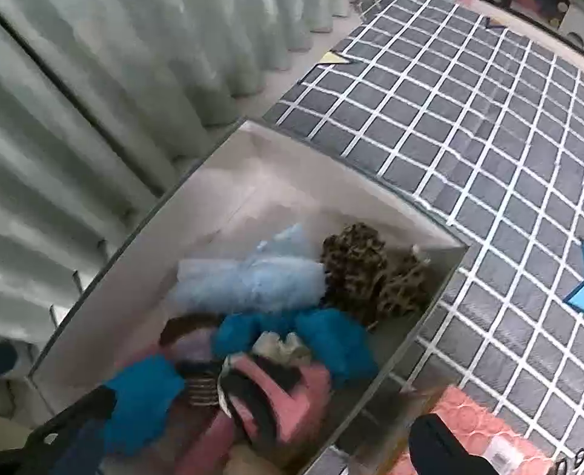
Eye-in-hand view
The estimated depth of point column 559, row 295 from the camera is 301 millimeters.
The estimated depth of point column 270, row 415 from the camera is 206 millimeters.
The estimated depth of point column 305, row 51 from the camera is 1248 millimeters.
The estimated depth of point column 431, row 241 from the camera is 265 millimeters.
The estimated depth of point column 265, row 199 from the camera is 371 millimeters.
The estimated depth of point column 424, row 147 from the camera is 380 millimeters.
Point column 276, row 304 has a depth from the camera of 290 millimeters.
